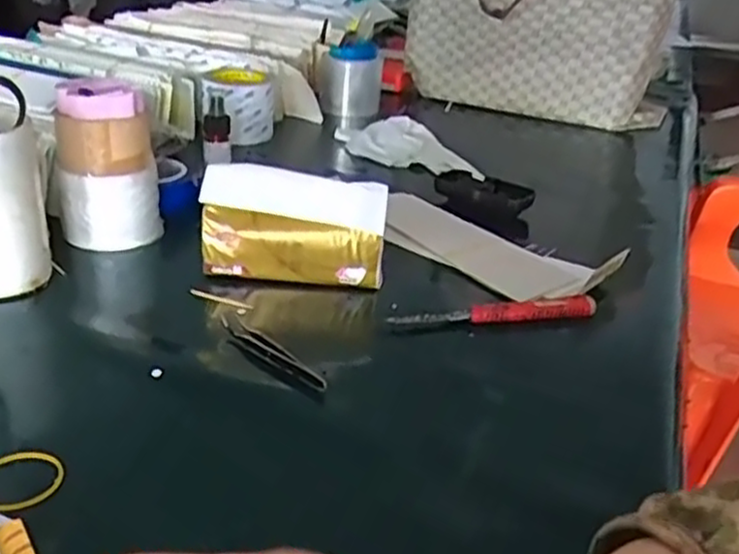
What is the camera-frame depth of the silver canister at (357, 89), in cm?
114.1
